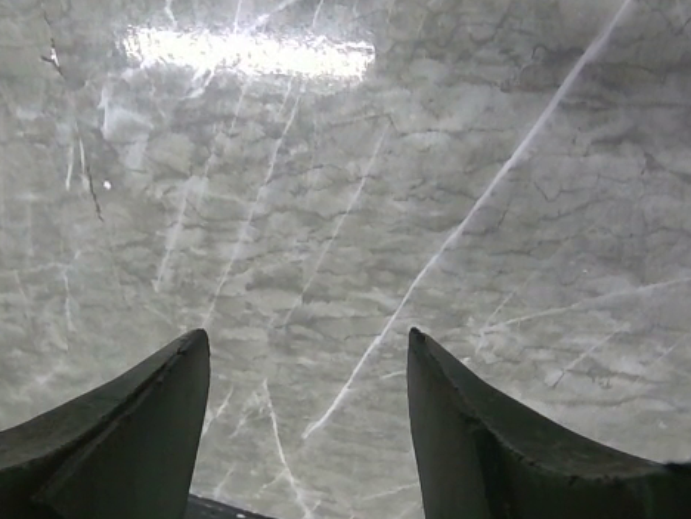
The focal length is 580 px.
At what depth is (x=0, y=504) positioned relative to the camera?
5.5cm

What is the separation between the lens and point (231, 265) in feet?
0.864

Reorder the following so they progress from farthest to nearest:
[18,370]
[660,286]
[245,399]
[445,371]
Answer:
[18,370] → [245,399] → [660,286] → [445,371]

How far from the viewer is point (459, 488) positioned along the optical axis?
0.294ft

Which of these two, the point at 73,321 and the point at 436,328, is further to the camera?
the point at 73,321

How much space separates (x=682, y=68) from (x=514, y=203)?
0.210ft

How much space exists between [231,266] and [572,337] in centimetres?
15.0

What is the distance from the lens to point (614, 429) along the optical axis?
262mm

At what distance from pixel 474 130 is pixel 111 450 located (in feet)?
0.509

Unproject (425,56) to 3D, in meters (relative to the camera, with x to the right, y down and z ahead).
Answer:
(0.025, -0.064, 0.187)

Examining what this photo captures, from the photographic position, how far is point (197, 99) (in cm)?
21.7

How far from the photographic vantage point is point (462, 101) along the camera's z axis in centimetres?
19.2

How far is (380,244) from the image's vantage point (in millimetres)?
235

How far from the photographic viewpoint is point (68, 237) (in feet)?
0.922

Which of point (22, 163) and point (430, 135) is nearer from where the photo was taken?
point (430, 135)

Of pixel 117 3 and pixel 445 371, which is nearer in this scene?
pixel 445 371

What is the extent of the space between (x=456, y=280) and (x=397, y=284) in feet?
0.082

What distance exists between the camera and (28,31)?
0.714 feet

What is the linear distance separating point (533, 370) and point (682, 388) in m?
0.058

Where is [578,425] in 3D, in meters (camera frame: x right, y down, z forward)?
(0.106, 0.076, 0.266)

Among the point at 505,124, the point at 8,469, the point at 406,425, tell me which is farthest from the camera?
the point at 406,425

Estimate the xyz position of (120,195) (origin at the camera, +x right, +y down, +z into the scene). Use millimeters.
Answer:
(-101, -28, 256)

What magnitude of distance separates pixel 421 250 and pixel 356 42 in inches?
3.28
